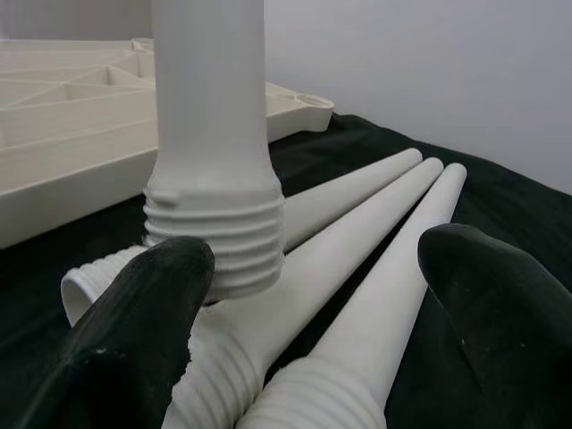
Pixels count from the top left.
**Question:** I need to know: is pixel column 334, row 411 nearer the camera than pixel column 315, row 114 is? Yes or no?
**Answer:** Yes

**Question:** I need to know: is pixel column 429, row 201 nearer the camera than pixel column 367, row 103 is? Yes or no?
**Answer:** Yes

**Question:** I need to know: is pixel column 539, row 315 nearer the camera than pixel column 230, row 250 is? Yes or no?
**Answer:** Yes

